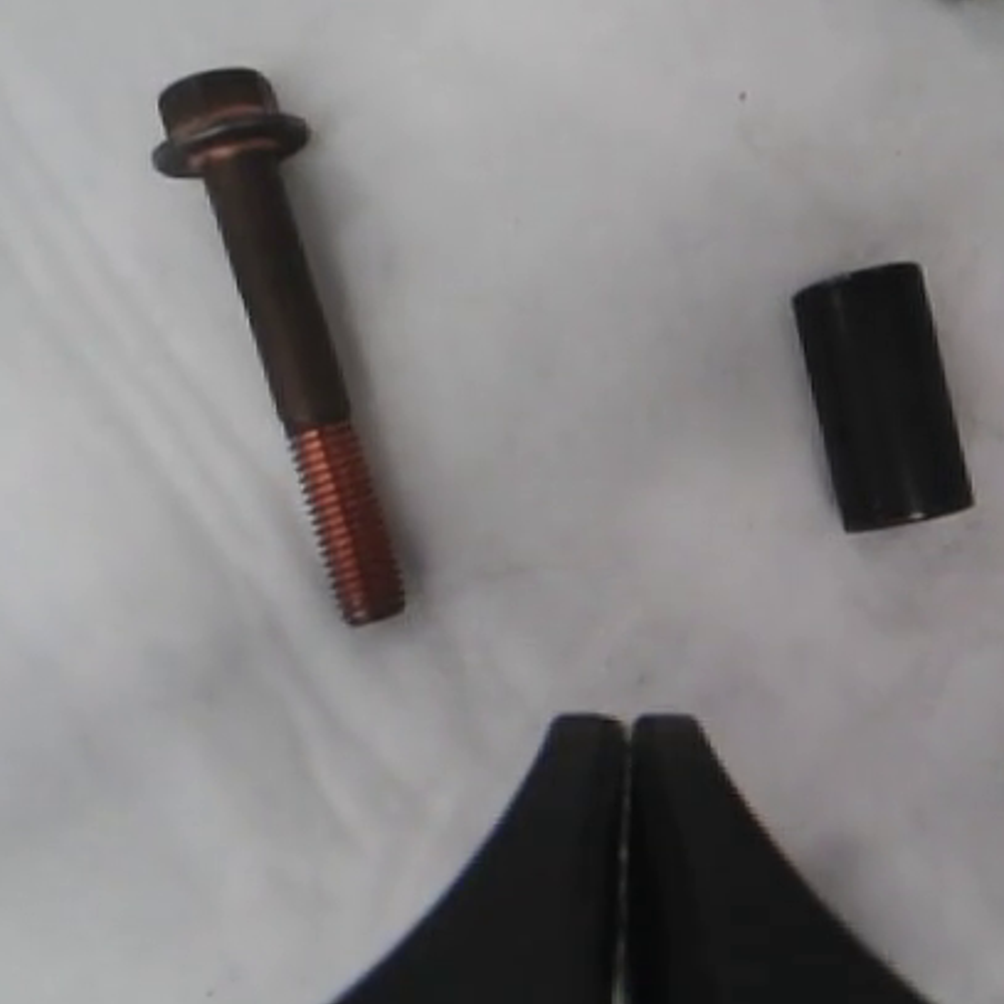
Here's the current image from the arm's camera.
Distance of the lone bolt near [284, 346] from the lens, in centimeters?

16.1 centimeters, roughly.

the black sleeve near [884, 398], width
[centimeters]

Best guess: 1.7 centimeters.

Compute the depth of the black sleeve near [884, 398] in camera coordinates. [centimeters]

Depth: 16.1 centimeters.

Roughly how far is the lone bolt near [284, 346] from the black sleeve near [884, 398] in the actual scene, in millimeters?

My estimate is 80 millimeters.

